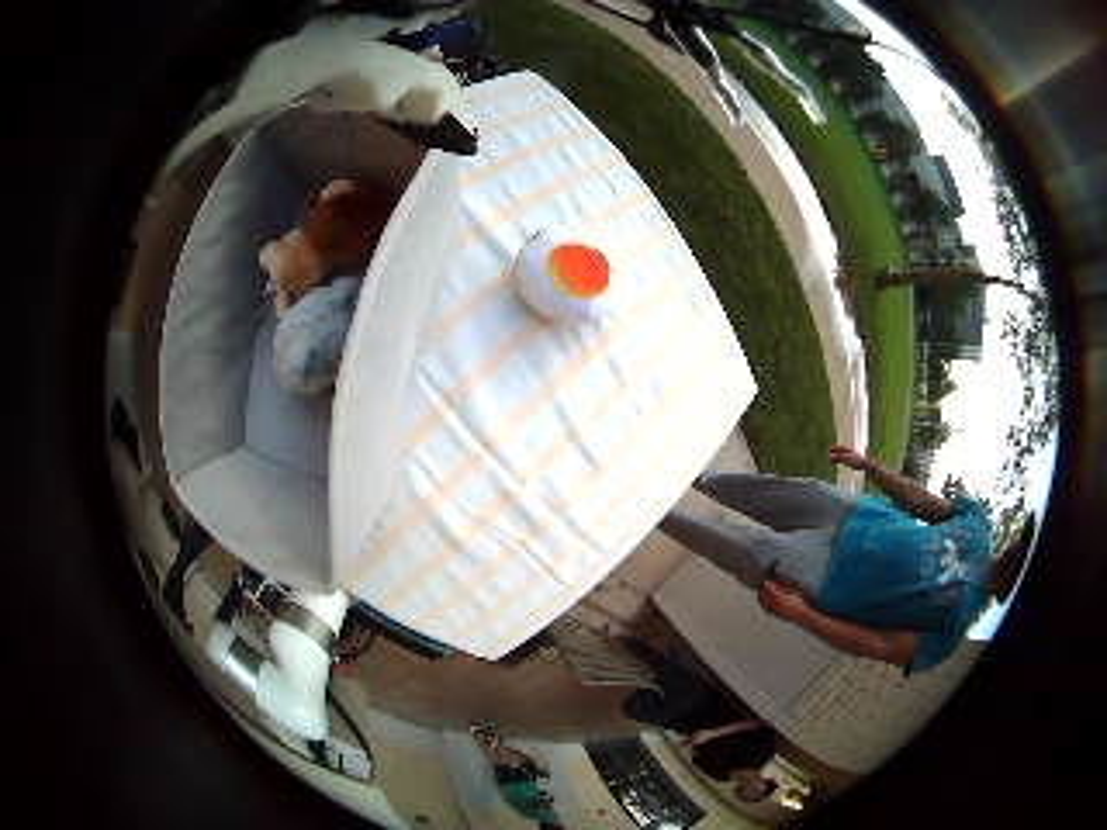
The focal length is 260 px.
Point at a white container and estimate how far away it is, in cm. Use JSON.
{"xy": [562, 274], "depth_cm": 23.4}
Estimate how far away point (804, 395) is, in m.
1.825
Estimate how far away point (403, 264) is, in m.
0.135
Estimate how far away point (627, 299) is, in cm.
33.0
